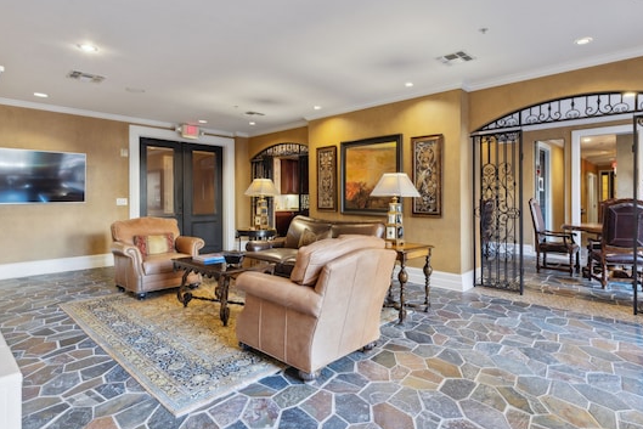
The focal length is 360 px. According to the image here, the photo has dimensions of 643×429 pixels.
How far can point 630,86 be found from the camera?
3.50 m

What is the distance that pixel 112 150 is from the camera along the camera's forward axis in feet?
22.3

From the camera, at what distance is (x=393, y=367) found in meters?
2.69

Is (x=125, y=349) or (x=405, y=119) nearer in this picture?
(x=125, y=349)

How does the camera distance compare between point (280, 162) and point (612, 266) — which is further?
point (280, 162)

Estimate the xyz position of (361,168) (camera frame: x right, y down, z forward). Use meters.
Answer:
(0.67, -0.77, 5.78)

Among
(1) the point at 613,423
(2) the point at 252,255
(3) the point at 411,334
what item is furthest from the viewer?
(2) the point at 252,255

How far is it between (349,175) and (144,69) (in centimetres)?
325

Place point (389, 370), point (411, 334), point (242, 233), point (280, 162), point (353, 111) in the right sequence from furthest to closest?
point (280, 162)
point (242, 233)
point (353, 111)
point (411, 334)
point (389, 370)

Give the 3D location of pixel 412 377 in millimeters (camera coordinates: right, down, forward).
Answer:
(653, 1147, 2546)

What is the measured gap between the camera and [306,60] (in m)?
3.96

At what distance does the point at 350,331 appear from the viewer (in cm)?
270

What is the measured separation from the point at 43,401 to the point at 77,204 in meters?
4.97

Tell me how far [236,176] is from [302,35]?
18.5 ft

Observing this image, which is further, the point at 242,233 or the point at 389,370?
the point at 242,233

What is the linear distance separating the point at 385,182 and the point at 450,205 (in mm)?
1328

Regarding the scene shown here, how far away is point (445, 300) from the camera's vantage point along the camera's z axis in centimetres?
433

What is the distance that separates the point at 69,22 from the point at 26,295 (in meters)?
3.53

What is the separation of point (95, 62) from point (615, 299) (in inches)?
266

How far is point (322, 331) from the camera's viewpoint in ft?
8.07

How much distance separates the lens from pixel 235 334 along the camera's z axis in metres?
3.37

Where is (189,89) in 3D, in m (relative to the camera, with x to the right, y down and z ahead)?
(-1.87, -1.79, 5.12)

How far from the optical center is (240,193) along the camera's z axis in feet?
28.4
